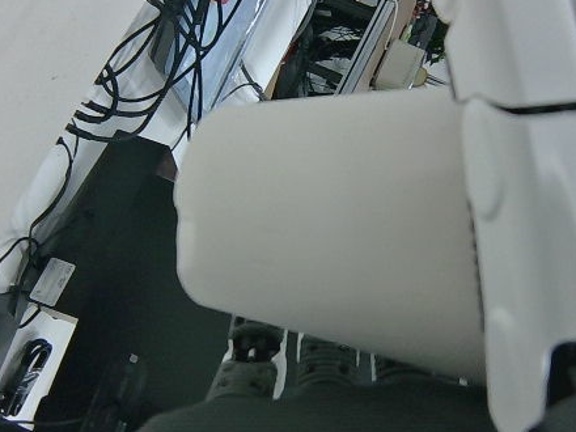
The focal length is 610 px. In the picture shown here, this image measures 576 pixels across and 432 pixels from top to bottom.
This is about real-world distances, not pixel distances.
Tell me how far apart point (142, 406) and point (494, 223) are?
23.31 inches

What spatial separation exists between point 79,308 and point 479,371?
63.0cm

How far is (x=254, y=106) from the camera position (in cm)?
12.4

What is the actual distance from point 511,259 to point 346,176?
37mm

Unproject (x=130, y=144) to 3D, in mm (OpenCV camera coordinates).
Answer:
(-190, -86, 750)

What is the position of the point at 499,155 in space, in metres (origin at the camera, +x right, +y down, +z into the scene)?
(0.027, -0.008, 0.075)

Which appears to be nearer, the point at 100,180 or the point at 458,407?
the point at 458,407

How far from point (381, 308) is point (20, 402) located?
789mm

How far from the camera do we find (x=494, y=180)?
0.249ft

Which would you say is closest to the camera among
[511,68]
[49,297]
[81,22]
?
[511,68]

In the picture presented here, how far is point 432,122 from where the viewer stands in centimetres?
10.1

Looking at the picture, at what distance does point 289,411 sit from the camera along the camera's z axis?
0.096 meters

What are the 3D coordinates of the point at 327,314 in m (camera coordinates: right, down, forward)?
(0.007, 0.018, 0.110)

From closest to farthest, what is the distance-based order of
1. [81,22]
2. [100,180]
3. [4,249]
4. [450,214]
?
[450,214]
[81,22]
[4,249]
[100,180]

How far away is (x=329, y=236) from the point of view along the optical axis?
10.5 centimetres

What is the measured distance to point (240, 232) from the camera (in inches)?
4.44

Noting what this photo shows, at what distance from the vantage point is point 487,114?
7.7cm

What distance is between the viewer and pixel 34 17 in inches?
16.36

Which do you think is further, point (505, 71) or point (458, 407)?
point (458, 407)

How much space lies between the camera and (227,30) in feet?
2.710

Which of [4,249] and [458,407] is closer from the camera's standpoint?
[458,407]
